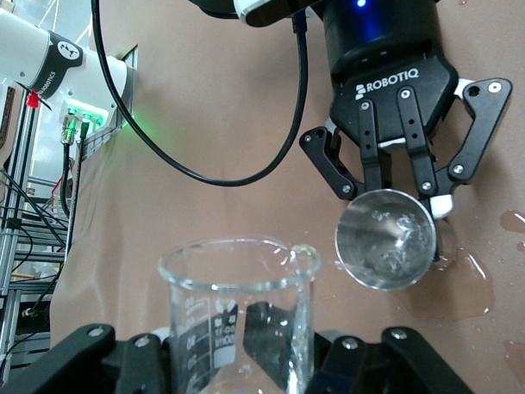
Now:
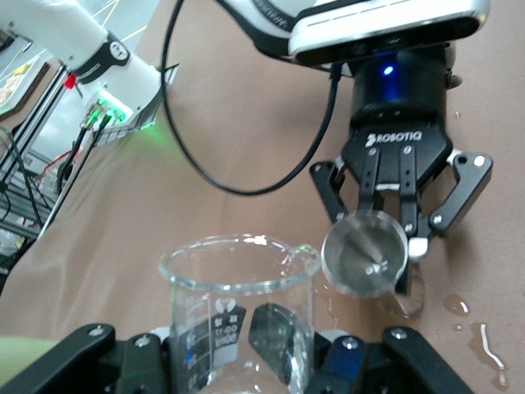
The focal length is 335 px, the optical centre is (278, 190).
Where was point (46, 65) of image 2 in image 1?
[11, 89]
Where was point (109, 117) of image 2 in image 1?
[86, 125]
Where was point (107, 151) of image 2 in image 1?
[98, 159]
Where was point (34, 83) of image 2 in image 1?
[6, 111]
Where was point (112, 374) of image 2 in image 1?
on the gripper
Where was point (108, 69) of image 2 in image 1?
[65, 74]
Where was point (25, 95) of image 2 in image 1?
[2, 126]
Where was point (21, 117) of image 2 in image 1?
[7, 150]
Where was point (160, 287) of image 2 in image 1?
hidden
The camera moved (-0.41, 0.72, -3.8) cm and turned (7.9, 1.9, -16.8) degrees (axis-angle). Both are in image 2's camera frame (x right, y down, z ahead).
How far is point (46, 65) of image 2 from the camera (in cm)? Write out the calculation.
Match in image 1: (11, 89)
Lens distortion: small
With the camera's turn undone = (11, 89) rotated by (-7.9, -1.9, 16.8) degrees = (39, 63)
Parallax in x = 39 - 46 = -7 px, too small to triangulate
Depth ~ 152.9 cm
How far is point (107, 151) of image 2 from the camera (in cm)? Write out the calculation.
Match in image 1: (98, 159)
Lens distortion: small
With the camera's turn undone = (98, 159) rotated by (-7.9, -1.9, 16.8) degrees = (96, 152)
Parallax in x = 96 - 107 = -11 px
Pixels from centre = 96 - 278 = -182 px
Depth = (focal length * move right - pixels from centre * move ahead) / parallax = (335 * (-0.41) - (-182) * (-3.8)) / (-11) = (-137.35 - 691.6) / (-11) = -828.95 / (-11) = 75.4 cm
